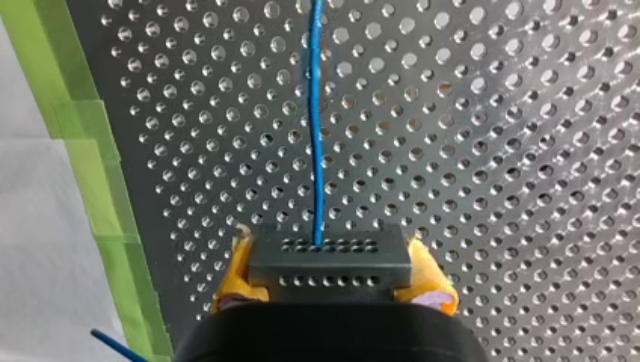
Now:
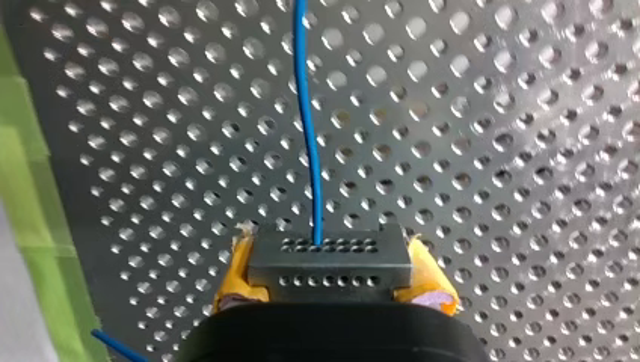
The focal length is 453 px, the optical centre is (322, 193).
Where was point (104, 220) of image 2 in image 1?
[164, 213]
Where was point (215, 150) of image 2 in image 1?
[254, 156]
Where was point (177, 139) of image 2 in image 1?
[224, 148]
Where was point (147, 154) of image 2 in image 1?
[200, 160]
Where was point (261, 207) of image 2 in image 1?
[290, 201]
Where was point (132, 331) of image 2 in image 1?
[183, 303]
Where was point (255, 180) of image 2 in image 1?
[285, 180]
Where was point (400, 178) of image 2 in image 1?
[400, 178]
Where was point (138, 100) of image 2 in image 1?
[194, 118]
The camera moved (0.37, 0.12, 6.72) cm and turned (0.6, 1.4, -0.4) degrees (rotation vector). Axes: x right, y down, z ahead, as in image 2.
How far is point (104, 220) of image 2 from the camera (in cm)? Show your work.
Same point in image 1: (164, 213)
Lens distortion: small
Without the rotation = (164, 213) rotated by (-0.6, -1.4, 0.4) degrees = (151, 217)
Disparity in x = 151 − 104 = 47 px
Pixels from centre = 151 − 322 = -171 px
Depth = (focal length × move right − pixels from centre × move ahead) ÷ disparity = (453 × 0.37 − (-171) × 6.72) ÷ 47 = (167.61 − (-1149.12)) ÷ 47 = 1316.73 ÷ 47 = 28.0 cm
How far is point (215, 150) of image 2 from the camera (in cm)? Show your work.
Same point in image 1: (254, 156)
Lens distortion: small
Without the rotation = (254, 156) rotated by (-0.6, -1.4, 0.4) degrees = (243, 160)
Disparity in x = 243 − 215 = 28 px
Pixels from centre = 243 − 322 = -79 px
Depth = (focal length × move right − pixels from centre × move ahead) ÷ disparity = (453 × 0.37 − (-79) × 6.72) ÷ 28 = (167.61 − (-530.88)) ÷ 28 = 698.49 ÷ 28 = 24.9 cm
